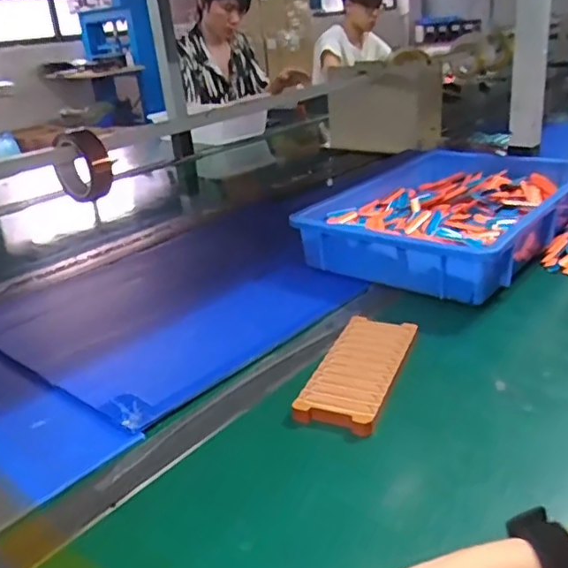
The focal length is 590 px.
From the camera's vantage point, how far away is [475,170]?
1048 mm

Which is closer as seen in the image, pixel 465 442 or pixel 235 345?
pixel 465 442

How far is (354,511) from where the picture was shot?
440 millimetres

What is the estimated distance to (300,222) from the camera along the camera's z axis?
809 millimetres

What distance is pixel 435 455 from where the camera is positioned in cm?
48.6

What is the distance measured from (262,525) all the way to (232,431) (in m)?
0.10

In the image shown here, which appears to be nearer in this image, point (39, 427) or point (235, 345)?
point (39, 427)

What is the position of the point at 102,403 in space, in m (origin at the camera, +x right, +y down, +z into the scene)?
(-0.173, 0.114, 0.569)

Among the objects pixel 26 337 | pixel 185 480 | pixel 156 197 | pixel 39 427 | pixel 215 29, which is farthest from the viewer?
pixel 215 29

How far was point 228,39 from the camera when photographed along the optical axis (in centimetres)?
245.5

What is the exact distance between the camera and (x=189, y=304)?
749mm

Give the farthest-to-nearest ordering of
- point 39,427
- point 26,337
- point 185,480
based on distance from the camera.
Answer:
point 26,337 → point 39,427 → point 185,480

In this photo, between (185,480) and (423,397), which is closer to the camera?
(185,480)

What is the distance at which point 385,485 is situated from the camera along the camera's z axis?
1.511 feet

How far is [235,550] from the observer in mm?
411

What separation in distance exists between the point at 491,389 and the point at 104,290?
521 mm

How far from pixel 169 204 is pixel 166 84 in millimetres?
322

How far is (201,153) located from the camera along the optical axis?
1762 mm

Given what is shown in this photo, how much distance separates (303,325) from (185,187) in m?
1.05

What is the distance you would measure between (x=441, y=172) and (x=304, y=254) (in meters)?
0.41

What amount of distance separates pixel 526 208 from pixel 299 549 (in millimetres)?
684

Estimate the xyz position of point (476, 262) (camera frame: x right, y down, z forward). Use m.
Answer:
(0.216, -0.024, 0.663)

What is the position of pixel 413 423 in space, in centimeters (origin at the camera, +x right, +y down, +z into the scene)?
(11.5, 12.3, 52.5)
